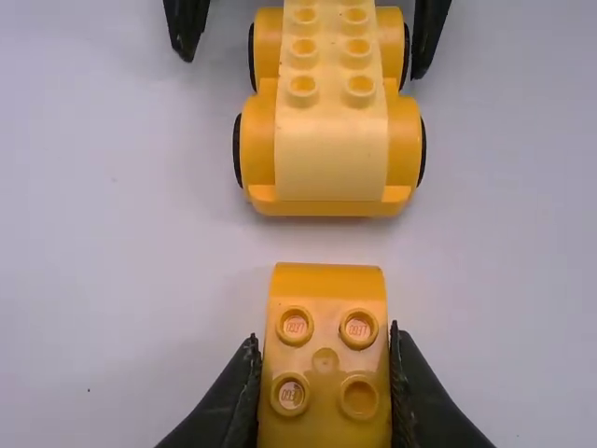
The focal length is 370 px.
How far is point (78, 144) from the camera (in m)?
0.147
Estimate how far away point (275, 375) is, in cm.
8.4
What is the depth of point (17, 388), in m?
0.106
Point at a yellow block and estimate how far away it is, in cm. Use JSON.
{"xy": [324, 399], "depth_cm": 8.2}
